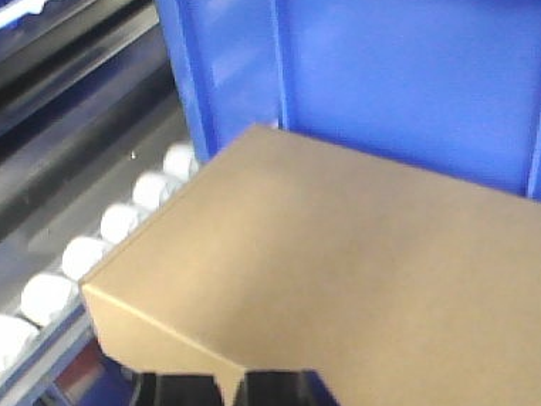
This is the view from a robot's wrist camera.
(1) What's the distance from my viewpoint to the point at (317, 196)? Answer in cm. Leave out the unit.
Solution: 34.2
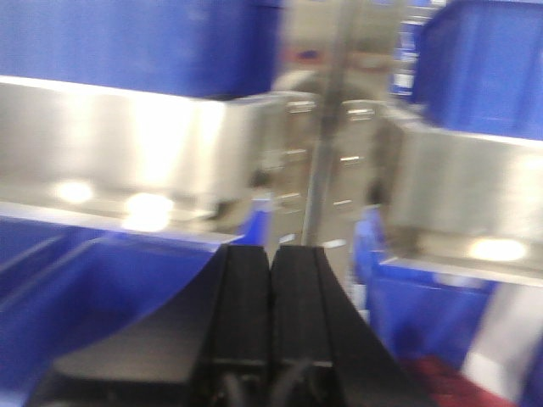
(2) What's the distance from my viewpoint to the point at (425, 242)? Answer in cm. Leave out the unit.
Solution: 34.3
